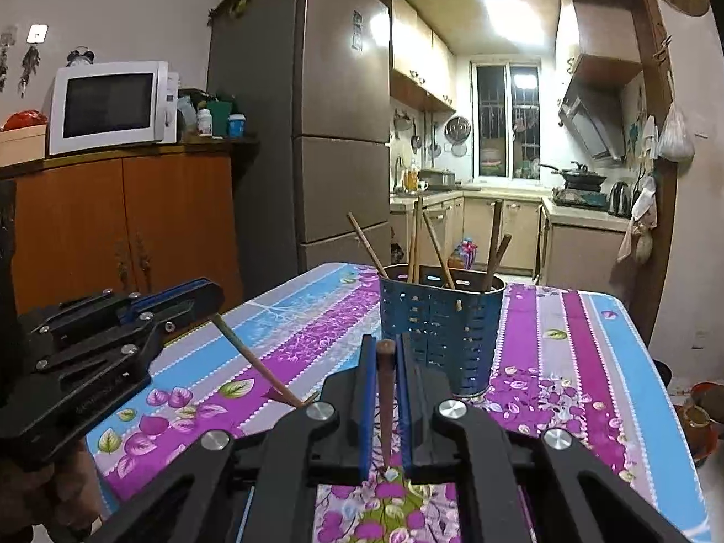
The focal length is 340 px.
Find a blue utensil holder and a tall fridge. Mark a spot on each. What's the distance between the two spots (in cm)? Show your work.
Blue utensil holder: at (450, 326), depth ≈ 36.5 cm
Tall fridge: at (303, 64), depth ≈ 91.3 cm
Difference across the image ≈ 77.2 cm
Depth difference = 91.3 − 36.5 = 54.8 cm
Straight-line distance = √(difference across the image² + depth difference²) = √(77.2² + 54.8²) = 94.7 cm
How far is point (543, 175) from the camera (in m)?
3.274
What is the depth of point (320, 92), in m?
1.007
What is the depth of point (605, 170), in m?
2.099
